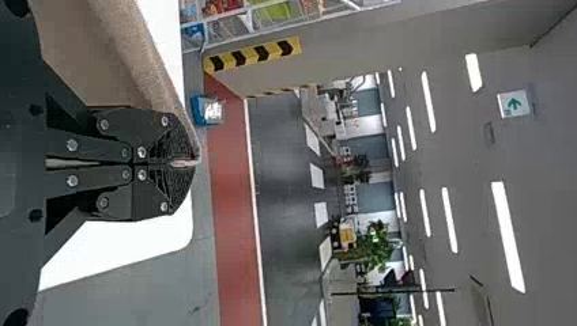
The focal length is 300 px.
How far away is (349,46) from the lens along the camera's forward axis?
2301 mm

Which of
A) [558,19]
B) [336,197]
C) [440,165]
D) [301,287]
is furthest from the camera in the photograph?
[336,197]

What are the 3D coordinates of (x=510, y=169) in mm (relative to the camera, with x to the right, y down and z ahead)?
(2390, 81, 3209)

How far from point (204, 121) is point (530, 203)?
3.176 metres

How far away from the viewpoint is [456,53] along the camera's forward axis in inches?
100.63

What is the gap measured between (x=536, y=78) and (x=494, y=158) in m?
1.277

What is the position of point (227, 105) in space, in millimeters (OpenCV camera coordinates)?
(-613, -534, 2785)

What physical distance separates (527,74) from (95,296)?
140.07 inches

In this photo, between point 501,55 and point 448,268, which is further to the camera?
point 448,268

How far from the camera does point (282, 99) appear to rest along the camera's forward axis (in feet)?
16.312

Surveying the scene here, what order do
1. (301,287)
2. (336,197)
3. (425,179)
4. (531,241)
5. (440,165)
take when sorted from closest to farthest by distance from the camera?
(531,241)
(301,287)
(440,165)
(425,179)
(336,197)

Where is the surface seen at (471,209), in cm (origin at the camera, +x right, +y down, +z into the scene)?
(279.5, 75.5, 459.3)

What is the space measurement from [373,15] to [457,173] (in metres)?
3.943

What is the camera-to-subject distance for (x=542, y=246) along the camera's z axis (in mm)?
2819

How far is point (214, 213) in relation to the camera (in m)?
2.251

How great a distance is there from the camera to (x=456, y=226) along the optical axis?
549.9 centimetres

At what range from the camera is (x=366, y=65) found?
8.670ft

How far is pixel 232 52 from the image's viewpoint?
2294 mm

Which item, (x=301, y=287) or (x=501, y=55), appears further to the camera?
(x=301, y=287)

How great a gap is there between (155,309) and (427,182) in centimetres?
710.5

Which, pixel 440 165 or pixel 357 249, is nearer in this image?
pixel 440 165

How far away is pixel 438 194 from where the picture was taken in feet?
21.224

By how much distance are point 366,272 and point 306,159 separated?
425.6 centimetres
